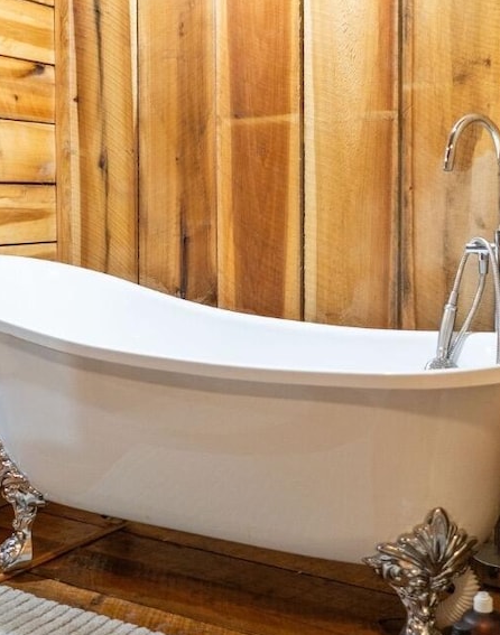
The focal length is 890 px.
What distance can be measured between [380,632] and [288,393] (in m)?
0.60

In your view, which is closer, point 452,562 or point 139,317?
point 452,562

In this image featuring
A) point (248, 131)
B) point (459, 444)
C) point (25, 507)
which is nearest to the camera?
point (459, 444)

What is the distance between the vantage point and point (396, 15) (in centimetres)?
220

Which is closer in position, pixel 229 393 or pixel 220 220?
pixel 229 393

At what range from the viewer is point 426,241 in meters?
2.20

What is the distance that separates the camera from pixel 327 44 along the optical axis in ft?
7.50

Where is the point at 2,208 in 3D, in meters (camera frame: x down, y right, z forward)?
(-0.31, -0.70, 2.50)

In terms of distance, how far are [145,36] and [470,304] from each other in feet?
4.02

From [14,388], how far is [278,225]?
2.89ft

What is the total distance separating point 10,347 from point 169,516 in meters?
0.47

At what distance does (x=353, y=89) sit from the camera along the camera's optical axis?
2259 mm

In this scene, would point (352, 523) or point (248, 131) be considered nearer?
point (352, 523)

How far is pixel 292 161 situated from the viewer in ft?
7.72

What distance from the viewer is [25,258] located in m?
2.42

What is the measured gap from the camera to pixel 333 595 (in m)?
1.97

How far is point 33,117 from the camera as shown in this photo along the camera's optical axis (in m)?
2.60

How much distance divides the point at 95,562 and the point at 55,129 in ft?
4.32

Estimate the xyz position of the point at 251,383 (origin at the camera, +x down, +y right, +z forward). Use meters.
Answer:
(0.11, 0.00, 1.53)

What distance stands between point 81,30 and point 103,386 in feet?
4.69

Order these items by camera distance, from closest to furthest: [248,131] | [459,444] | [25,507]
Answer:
1. [459,444]
2. [25,507]
3. [248,131]

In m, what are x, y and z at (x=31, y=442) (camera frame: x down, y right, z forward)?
(0.27, -0.46, 1.86)

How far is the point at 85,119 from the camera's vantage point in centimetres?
269
